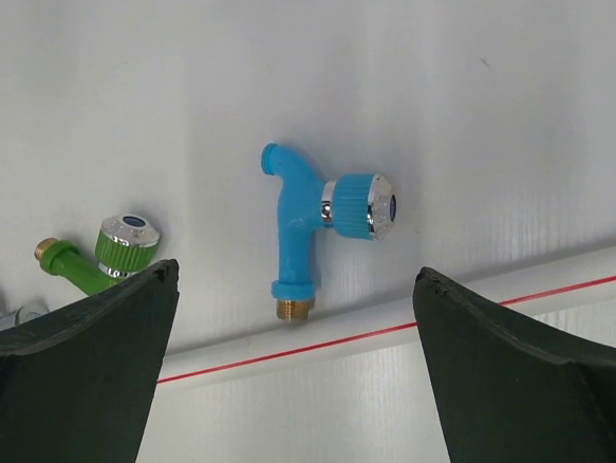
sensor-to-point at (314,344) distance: 0.246 metres.
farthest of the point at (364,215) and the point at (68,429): The point at (364,215).
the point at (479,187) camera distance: 0.241 metres.
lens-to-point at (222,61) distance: 0.279 metres.
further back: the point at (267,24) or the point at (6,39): The point at (6,39).
